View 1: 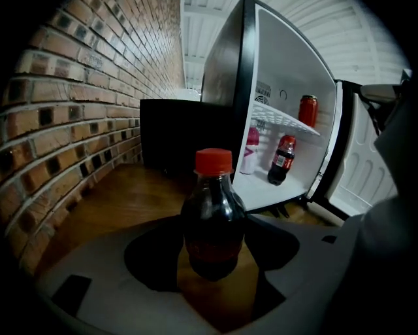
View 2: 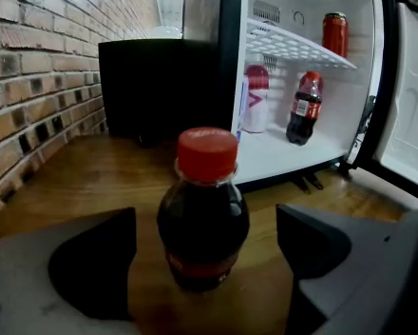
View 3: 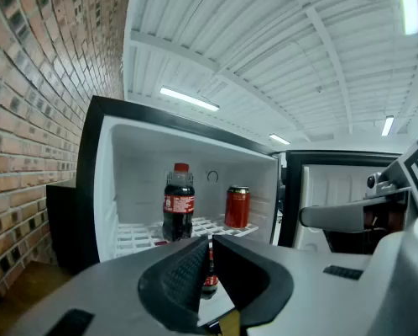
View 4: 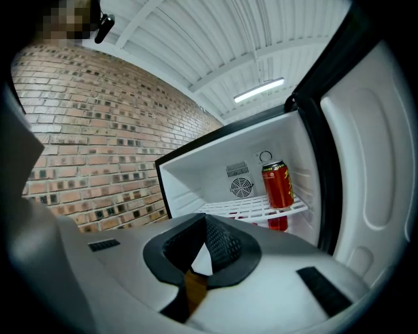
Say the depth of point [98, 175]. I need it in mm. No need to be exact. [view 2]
258
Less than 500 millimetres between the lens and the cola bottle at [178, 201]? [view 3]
Yes
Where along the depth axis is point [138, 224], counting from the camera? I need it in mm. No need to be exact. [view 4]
484
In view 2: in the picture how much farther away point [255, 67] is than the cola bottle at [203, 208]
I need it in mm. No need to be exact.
178
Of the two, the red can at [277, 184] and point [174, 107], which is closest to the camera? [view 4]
red can at [277, 184]
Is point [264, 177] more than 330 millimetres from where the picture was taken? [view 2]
No
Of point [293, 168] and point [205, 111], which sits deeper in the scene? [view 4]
point [205, 111]
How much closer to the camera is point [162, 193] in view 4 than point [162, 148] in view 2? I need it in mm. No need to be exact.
71
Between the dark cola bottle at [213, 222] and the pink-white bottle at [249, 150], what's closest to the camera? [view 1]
dark cola bottle
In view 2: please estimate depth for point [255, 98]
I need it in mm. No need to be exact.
288
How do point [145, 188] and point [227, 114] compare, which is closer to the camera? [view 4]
point [145, 188]
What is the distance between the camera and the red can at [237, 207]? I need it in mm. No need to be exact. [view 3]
314
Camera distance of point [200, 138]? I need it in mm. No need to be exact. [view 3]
183
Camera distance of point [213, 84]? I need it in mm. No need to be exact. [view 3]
1989
